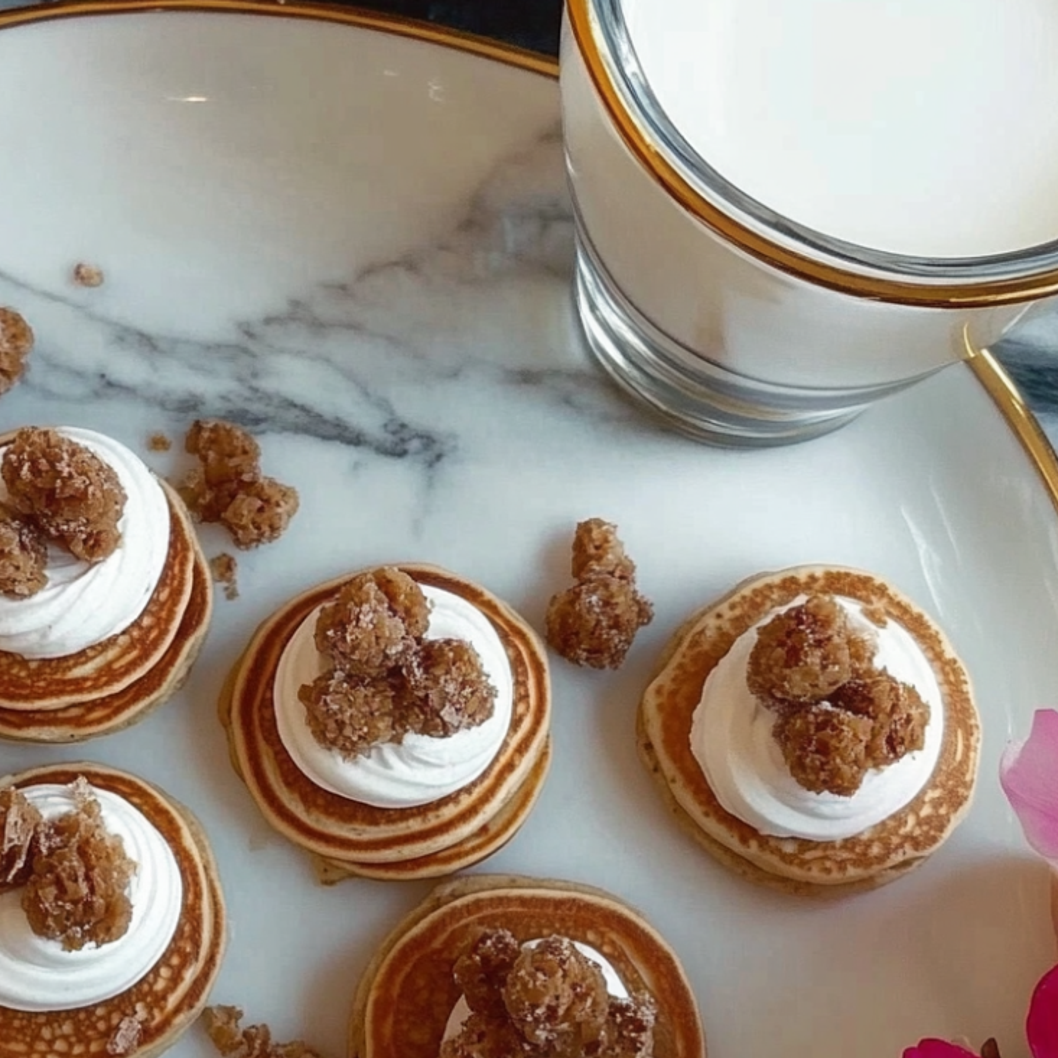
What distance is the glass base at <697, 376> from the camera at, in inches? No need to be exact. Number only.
14
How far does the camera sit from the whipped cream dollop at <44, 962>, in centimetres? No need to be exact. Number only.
33
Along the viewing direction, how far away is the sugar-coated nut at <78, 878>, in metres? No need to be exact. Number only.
0.32
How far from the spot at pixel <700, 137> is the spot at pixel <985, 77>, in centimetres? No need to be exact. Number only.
4
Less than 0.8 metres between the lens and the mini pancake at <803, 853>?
Yes.
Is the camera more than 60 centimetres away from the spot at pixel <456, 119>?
No.
